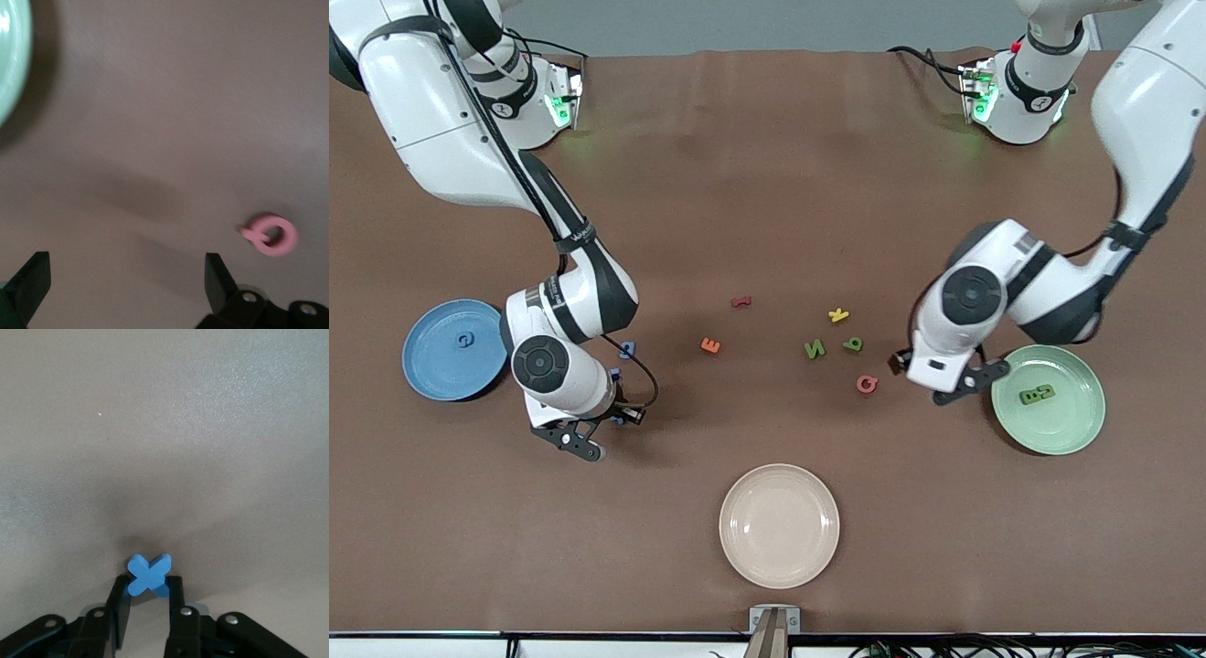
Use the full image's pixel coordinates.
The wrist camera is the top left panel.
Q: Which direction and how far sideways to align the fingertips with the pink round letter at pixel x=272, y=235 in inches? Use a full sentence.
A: The side offset from the fingertips to the pink round letter at pixel x=272, y=235 works out to 4.4 inches right.
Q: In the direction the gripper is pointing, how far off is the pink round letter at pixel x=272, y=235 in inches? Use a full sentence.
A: To be level with the pink round letter at pixel x=272, y=235, the gripper must still advance 1.9 inches.
